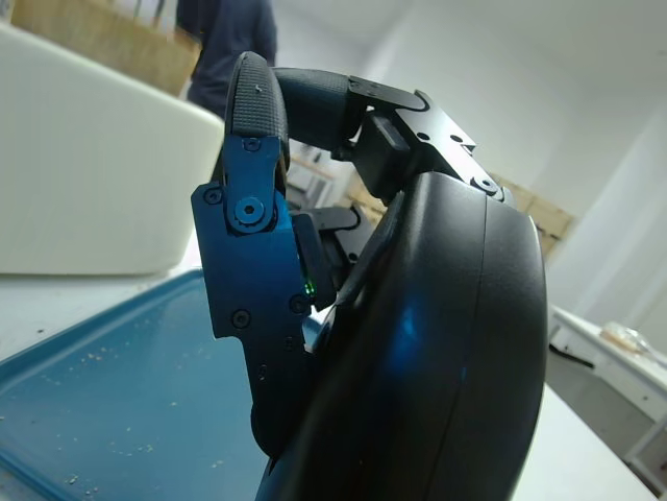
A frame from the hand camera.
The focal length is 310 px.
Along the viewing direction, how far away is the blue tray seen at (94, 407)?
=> 0.17 m
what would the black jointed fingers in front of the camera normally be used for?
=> they're normally used for gripping and picking things up.
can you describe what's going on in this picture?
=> a black robotic gripper fills the middle of the view, with its fingers curled toward each other. below it on the left is a blue tray with some crumbs or specks on it, next to a big off-white object. someone in dark clothes is partly visible in the background of a pale room.
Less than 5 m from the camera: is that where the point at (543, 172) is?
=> Yep
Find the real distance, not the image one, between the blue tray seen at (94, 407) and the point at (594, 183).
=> 4.13 m
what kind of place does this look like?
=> it looks like an indoor workspace or lab with pale walls and white tables.
